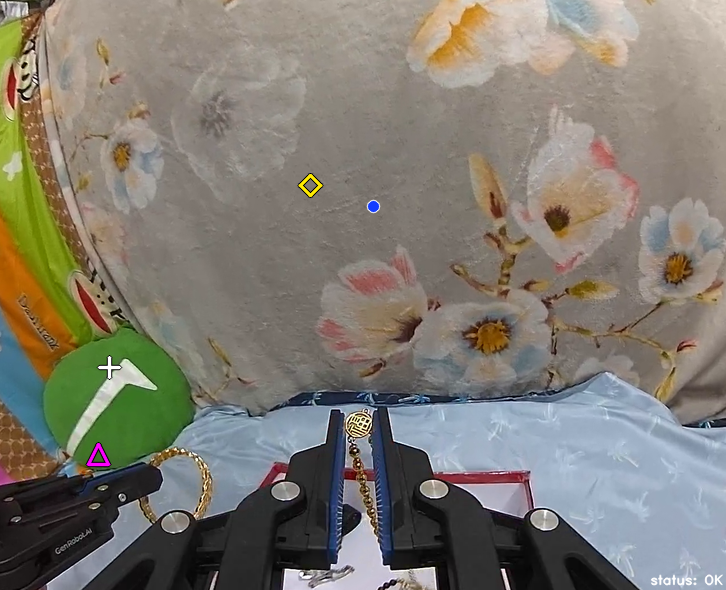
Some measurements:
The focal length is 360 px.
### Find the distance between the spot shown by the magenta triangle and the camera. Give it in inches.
About 21.3 inches from the camera.

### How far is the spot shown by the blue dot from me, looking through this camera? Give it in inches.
The camera is 16.8 inches from the spot shown by the blue dot.

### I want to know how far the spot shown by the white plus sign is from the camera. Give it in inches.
I'd say 24.4 inches.

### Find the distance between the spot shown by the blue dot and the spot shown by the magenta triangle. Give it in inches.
About 28.4 inches apart.

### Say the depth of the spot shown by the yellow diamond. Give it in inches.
Somewhere near 16.9 inches.

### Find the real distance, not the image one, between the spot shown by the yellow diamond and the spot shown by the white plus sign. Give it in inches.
I get 23.3 inches.

